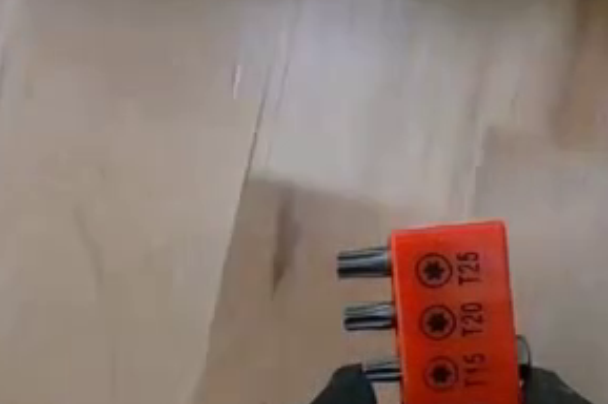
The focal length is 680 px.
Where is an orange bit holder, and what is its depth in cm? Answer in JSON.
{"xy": [451, 257], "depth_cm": 10.2}
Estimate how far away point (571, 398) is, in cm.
9.4
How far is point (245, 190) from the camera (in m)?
0.12
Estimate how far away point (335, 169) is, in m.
0.13
